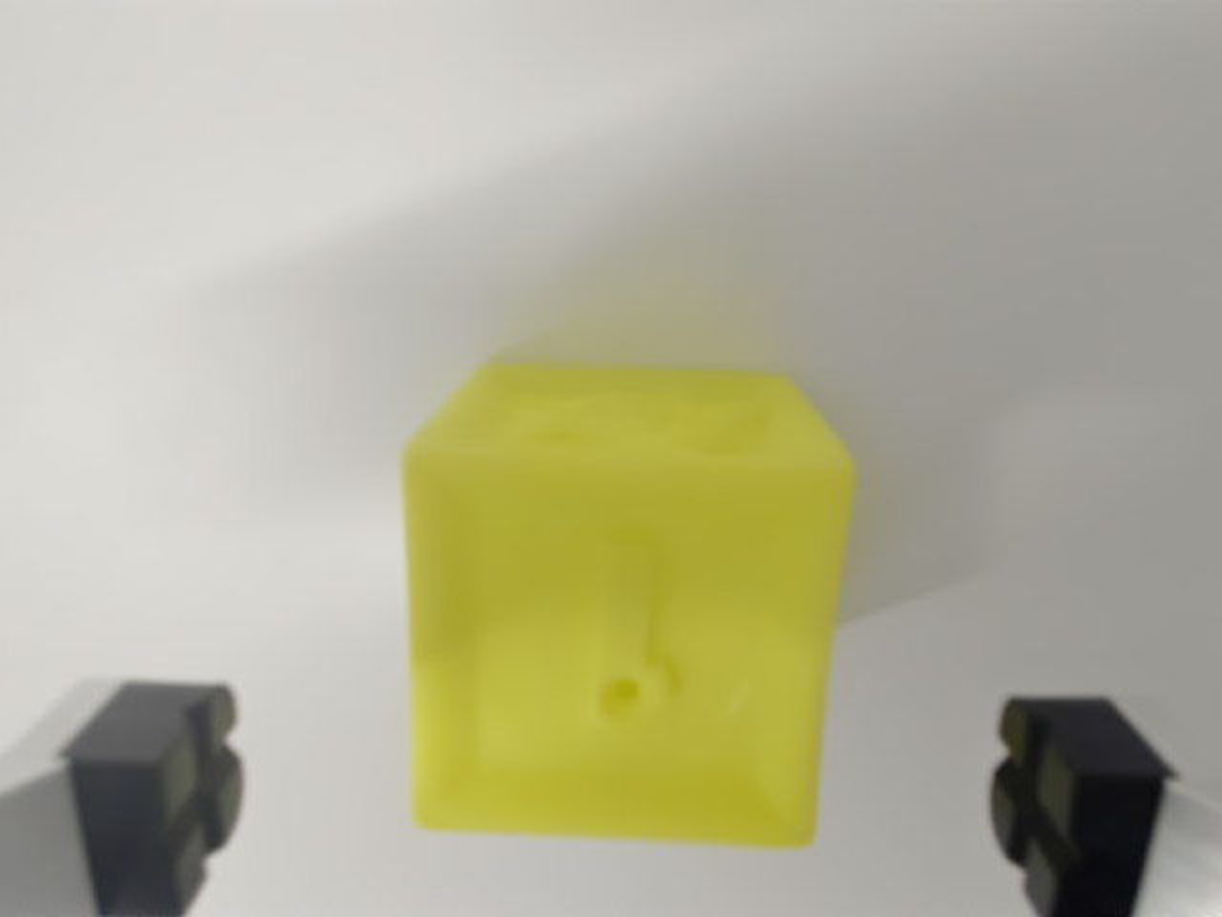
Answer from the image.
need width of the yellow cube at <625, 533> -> The yellow cube at <625, 533>: about 0.052 meters.
